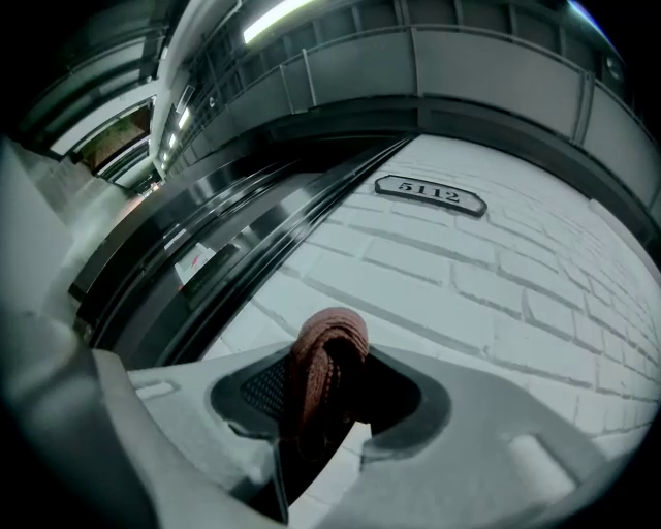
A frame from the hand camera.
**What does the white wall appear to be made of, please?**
It appears to be made of bricks painted white.

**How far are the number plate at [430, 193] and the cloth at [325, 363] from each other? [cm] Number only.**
39.3

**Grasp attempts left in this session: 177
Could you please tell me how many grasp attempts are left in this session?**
There are 177 grasp attempts left in this session.

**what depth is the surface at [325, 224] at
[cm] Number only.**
29.3

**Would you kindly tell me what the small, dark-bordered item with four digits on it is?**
A number plate

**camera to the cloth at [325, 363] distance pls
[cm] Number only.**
8.0

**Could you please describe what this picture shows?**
A gripper holds a reddish-brown, ribbed, fabric-like item in front of a white brick wall with a number plate reading 5112, beside a dark-framed window or door under a lit overhead structure.

